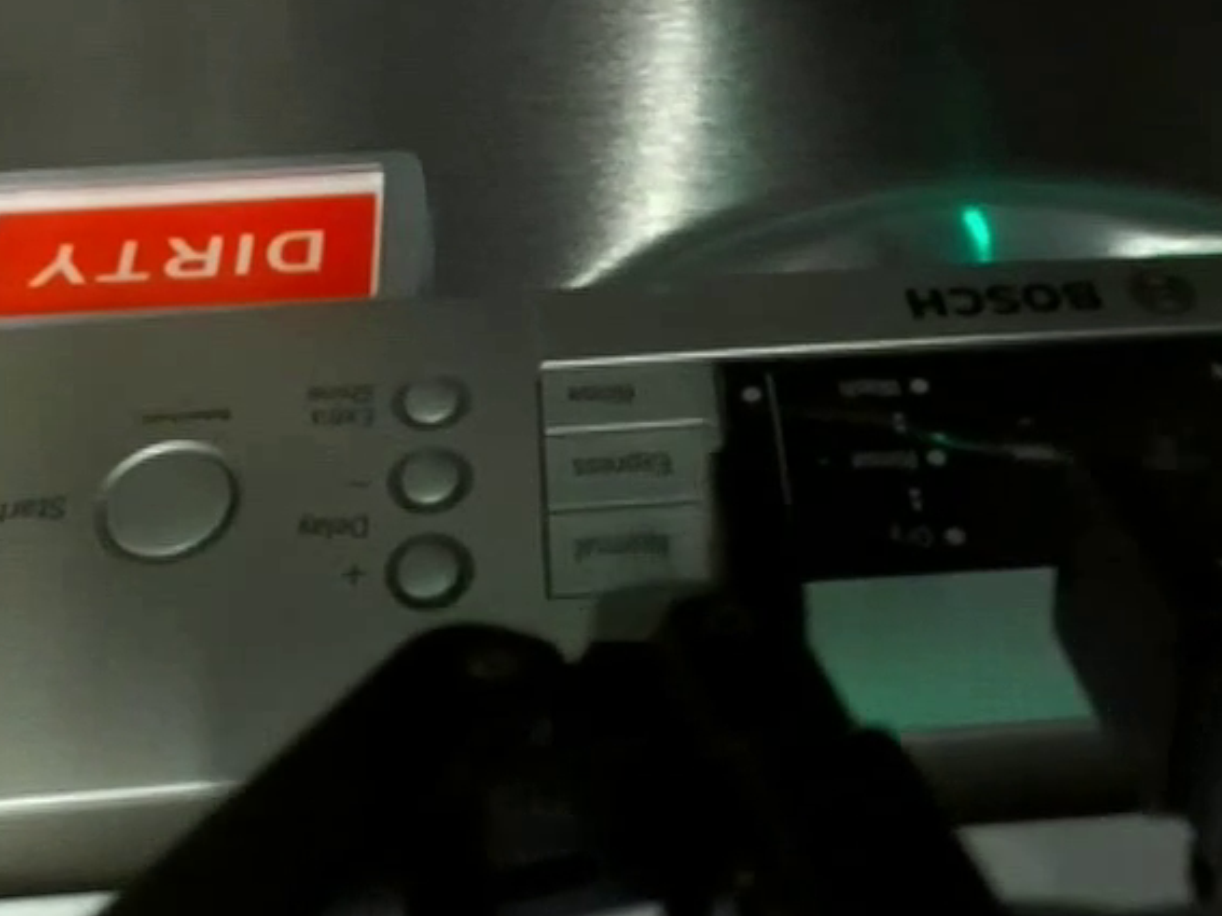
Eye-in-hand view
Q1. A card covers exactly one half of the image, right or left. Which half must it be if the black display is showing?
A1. left

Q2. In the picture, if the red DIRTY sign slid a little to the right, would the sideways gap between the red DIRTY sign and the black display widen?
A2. no

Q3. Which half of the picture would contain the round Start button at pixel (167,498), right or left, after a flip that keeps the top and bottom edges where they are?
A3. right

